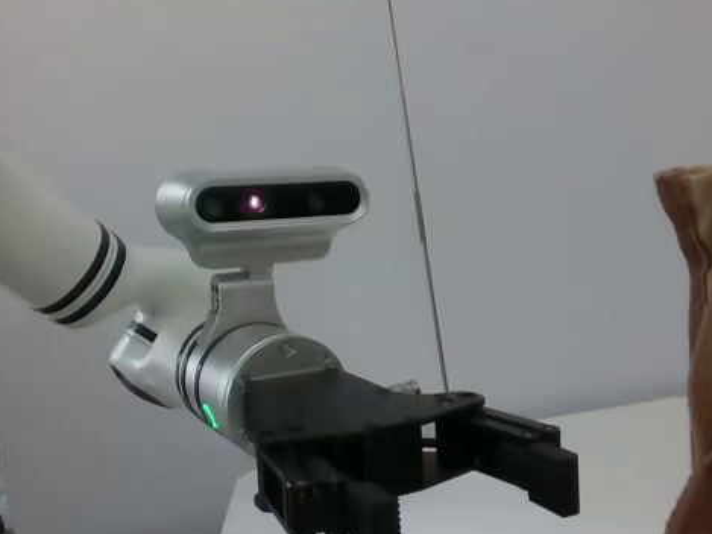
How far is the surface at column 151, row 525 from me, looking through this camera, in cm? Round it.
85
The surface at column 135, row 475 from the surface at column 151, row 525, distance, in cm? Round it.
5
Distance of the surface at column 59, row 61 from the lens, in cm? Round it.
80
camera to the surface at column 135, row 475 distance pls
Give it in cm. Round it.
85
